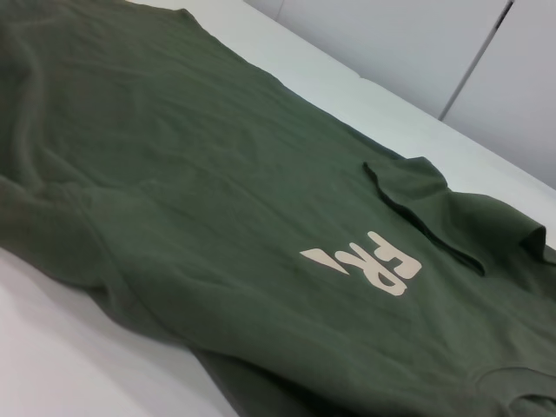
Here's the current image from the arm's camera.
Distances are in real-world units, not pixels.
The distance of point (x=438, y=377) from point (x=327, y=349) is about 0.070 meters.
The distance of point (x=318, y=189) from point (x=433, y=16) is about 0.596 meters.
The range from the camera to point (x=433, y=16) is 0.893 meters.
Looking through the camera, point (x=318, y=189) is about 0.437 meters away.
